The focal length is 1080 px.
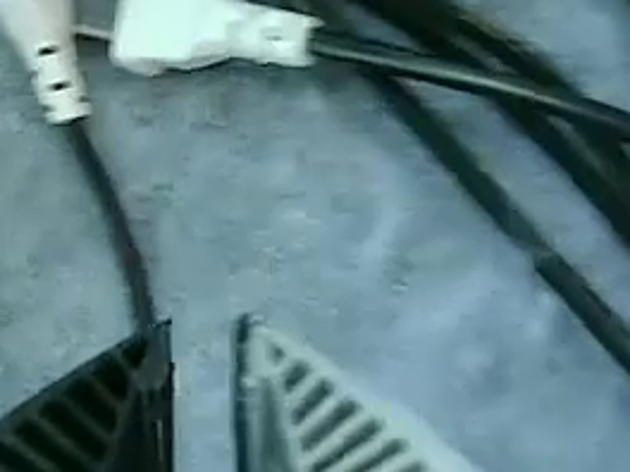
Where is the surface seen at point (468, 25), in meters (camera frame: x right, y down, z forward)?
(0.028, -0.039, 0.202)

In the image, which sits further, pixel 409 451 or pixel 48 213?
pixel 48 213

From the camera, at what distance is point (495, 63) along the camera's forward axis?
202mm

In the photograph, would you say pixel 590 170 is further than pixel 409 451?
Yes

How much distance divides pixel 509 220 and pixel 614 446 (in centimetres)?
4.6

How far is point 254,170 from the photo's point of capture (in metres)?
0.228

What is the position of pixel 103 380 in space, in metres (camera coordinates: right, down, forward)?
(-0.024, 0.016, 0.122)

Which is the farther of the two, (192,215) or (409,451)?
(192,215)

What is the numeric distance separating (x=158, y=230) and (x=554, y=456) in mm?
93

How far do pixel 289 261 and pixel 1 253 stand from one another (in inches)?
2.65

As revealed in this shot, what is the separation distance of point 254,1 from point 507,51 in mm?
51

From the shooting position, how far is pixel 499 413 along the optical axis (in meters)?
0.213

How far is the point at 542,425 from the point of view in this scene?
8.30 inches

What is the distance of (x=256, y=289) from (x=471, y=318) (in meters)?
0.044

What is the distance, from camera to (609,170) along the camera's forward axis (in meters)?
0.199

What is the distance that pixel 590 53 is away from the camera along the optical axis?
8.29 inches

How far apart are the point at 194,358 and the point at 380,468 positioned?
12.8cm

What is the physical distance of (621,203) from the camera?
0.199 meters

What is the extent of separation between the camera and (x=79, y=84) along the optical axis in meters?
0.234

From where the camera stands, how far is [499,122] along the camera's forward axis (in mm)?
215

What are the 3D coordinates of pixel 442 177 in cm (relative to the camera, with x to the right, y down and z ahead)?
(2.5, -1.2, 21.8)
